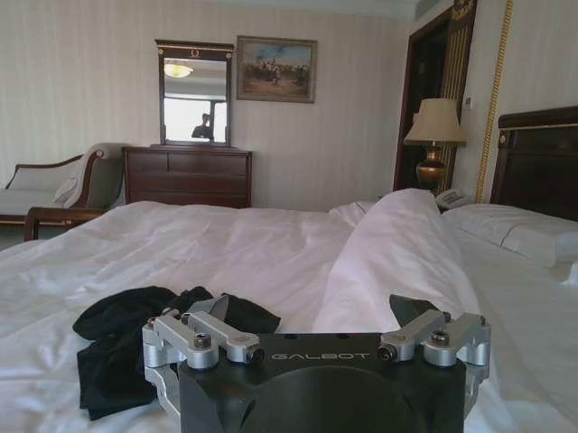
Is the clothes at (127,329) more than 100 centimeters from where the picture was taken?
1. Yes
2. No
2

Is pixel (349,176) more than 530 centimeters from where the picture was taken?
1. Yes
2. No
2

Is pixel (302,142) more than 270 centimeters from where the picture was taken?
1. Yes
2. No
1

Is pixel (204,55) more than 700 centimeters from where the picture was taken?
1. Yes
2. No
2

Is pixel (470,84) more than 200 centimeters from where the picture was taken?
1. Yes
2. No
1

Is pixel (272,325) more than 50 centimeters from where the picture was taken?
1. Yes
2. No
1

